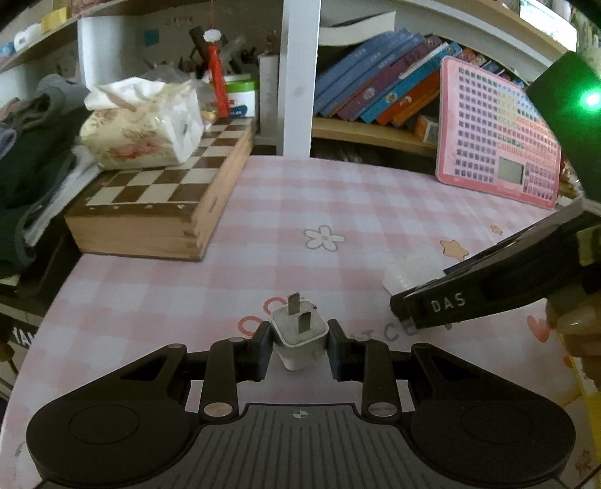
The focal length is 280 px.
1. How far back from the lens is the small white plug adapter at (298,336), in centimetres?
Approx. 13.0 cm.
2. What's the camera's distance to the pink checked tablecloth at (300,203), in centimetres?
Approx. 30.9 cm.
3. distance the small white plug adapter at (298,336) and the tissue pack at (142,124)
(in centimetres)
Approx. 23.1 cm.
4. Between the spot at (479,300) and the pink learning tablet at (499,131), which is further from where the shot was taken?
The pink learning tablet at (499,131).
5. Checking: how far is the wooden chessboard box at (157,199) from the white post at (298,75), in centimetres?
Approx. 25.3 cm.
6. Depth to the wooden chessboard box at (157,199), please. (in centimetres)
Approx. 21.4 cm.
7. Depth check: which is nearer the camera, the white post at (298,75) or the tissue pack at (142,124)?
The tissue pack.
